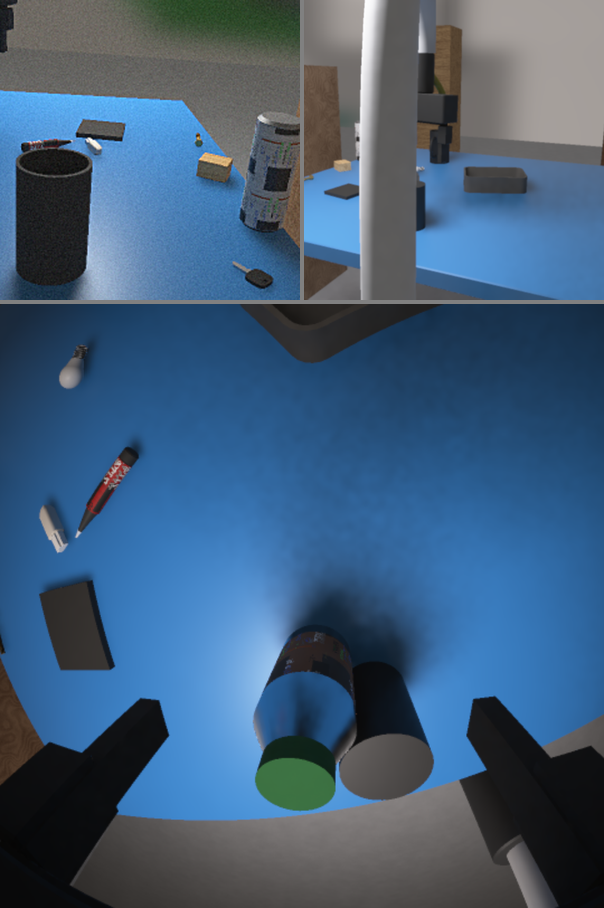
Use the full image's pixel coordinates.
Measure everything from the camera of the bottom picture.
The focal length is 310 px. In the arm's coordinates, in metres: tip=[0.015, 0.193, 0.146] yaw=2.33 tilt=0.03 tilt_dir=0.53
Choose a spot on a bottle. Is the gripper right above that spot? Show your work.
Bottle: pixel (305, 719)
Spot straight below the gripper: (325, 619)
Error right in the image ≈ -0.004 m
Error up in the image ≈ -0.011 m
Image right, in the arm's axes = (cos(yaw), sin(yaw)) = (cos(2.33), sin(2.33)) = (-0.688, 0.725)
Image up, in the arm's axes = (-sin(yaw), cos(yaw)) = (-0.725, -0.688)
Move = error right * image right + error up * image up = -0.004 * (-0.688, 0.725) + (-0.011) * (-0.725, -0.688) = (0.011, 0.005) m
Goal = tip + move = (0.015, 0.193) + (0.011, 0.005) = (0.026, 0.198) m
Length of the move = sqrt(0.011^2 + 0.005^2) = 0.012 m
Lined up (within 0.02 m)? 0.012 < 0.02, so yes
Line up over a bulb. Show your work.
Bulb: pixel (77, 371)
Spot straight below the gripper: (325, 619)
Error right in the image ≈ -0.210 m
Error up in the image ≈ 0.222 m
Image right, in the arm's axes = (cos(yaw), sin(yaw)) = (cos(2.33), sin(2.33)) = (-0.688, 0.725)
Image up, in the arm's axes = (-sin(yaw), cos(yaw)) = (-0.725, -0.688)
Move = error right * image right + error up * image up = -0.210 * (-0.688, 0.725) + 0.222 * (-0.725, -0.688) = (-0.016, -0.305) m
Goal = tip + move = (0.015, 0.193) + (-0.016, -0.305) = (-0.001, -0.112) m
Length of the move = sqrt((-0.016)^2 + (-0.305)^2) = 0.305 m
Lined up already (within 0.02 m)? 0.305 >= 0.02, so no
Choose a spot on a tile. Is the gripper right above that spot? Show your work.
Tile: pixel (76, 628)
Spot straight below the gripper: (325, 619)
Error right in the image ≈ -0.222 m
Error up in the image ≈ -0.006 m
Image right, in the arm's axes = (cos(yaw), sin(yaw)) = (cos(2.33), sin(2.33)) = (-0.688, 0.725)
Image up, in the arm's axes = (-sin(yaw), cos(yaw)) = (-0.725, -0.688)
Move = error right * image right + error up * image up = -0.222 * (-0.688, 0.725) + (-0.006) * (-0.725, -0.688) = (0.157, -0.157) m
Goal = tip + move = (0.015, 0.193) + (0.157, -0.157) = (0.172, 0.036) m
Length of the move = sqrt(0.157^2 + (-0.157)^2) = 0.222 m
Lined up (within 0.02 m)? 0.222 >= 0.02, so no
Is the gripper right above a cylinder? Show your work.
Cylinder: pixel (385, 737)
Spot straight below the gripper: (325, 619)
Error right in the image ≈ 0.030 m
Error up in the image ≈ -0.034 m
Image right, in the arm's axes = (cos(yaw), sin(yaw)) = (cos(2.33), sin(2.33)) = (-0.688, 0.725)
Image up, in the arm's axes = (-sin(yaw), cos(yaw)) = (-0.725, -0.688)
Move = error right * image right + error up * image up = 0.030 * (-0.688, 0.725) + (-0.034) * (-0.725, -0.688) = (0.004, 0.045) m
Goal = tip + move = (0.015, 0.193) + (0.004, 0.045) = (0.019, 0.238) m
Length of the move = sqrt(0.004^2 + 0.045^2) = 0.045 m
Lined up (within 0.02 m)? 0.045 >= 0.02, so no
